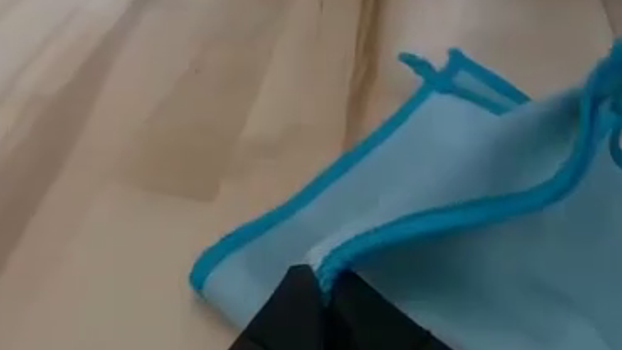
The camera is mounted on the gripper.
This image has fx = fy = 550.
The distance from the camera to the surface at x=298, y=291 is 0.090 m.
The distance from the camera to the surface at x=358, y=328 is 0.076 m.
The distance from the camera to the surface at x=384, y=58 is 0.300 m.
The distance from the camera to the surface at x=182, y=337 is 0.177 m.
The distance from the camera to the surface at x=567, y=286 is 0.200 m.
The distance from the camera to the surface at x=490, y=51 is 0.312 m.
